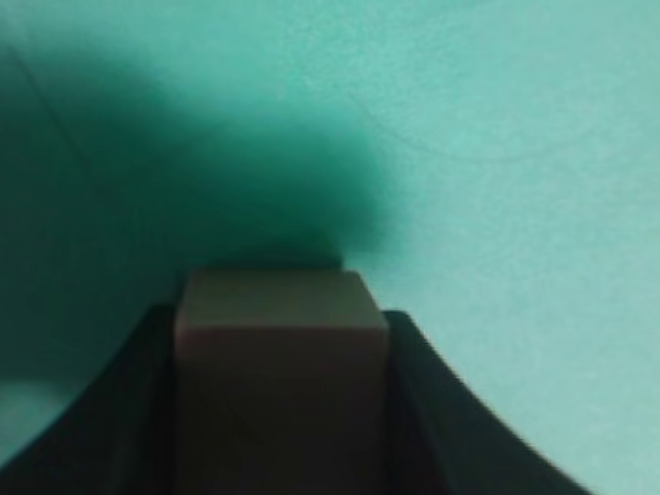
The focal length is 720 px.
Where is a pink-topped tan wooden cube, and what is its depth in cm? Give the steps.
Position in the image: (281, 350)
Edge pixels: (177, 398), (382, 400)
Size in the image = sqrt((382 - 177)^2 + (400 - 398)^2) = 205 px
Real size ≈ 2.7 cm
Depth = focal length * real size / size in the image = 720 * 2.7 / 205 = 9.5 cm
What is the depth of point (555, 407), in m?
0.13
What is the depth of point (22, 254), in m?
0.12
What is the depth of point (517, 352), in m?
0.13
